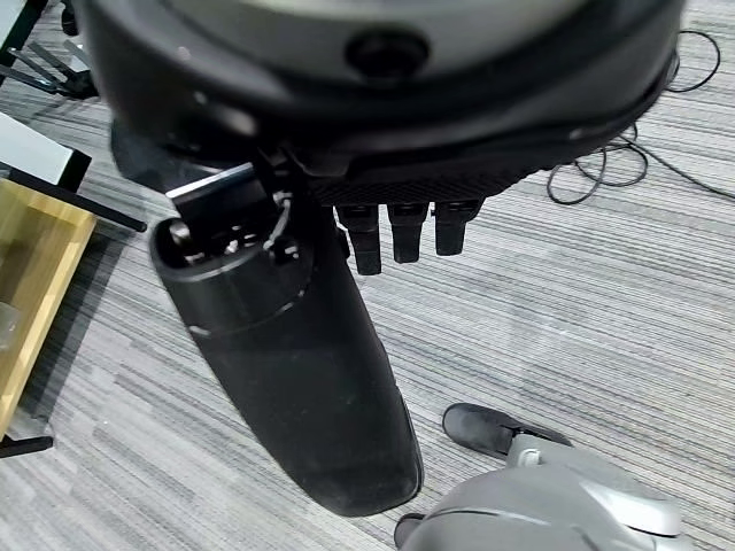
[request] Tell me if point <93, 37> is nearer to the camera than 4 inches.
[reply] yes
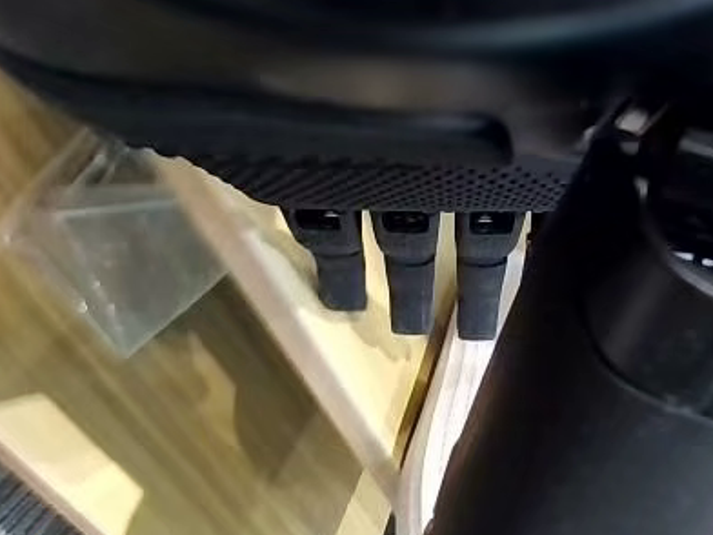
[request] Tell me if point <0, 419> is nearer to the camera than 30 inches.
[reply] yes
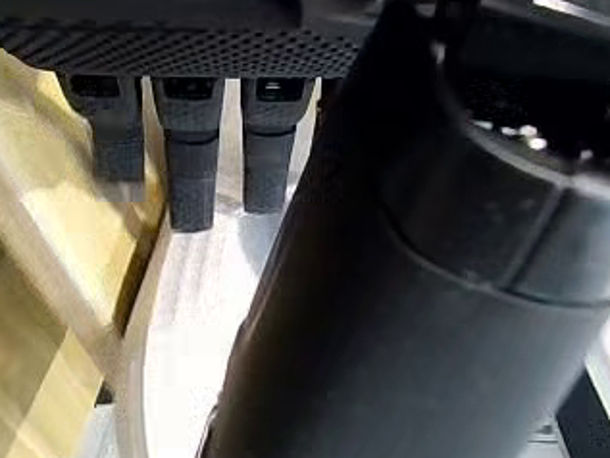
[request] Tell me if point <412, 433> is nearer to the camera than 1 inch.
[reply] no
